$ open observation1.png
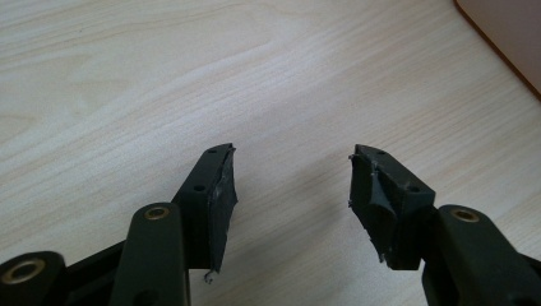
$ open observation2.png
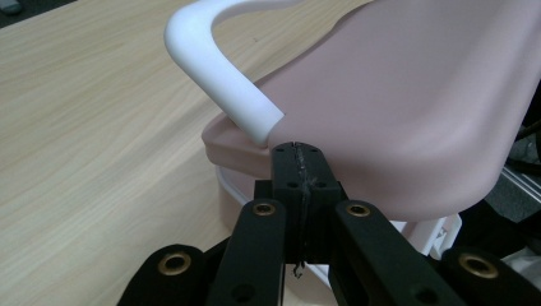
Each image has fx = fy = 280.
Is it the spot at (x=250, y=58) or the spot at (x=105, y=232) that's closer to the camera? spot at (x=105, y=232)
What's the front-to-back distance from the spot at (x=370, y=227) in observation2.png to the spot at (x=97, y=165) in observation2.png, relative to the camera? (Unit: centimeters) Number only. 23.6
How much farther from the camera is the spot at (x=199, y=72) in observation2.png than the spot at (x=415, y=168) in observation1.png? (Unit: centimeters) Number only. 2.5
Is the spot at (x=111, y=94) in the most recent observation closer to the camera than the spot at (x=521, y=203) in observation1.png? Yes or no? no
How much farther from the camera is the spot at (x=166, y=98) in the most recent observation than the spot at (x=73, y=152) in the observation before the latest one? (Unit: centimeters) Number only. 24.8
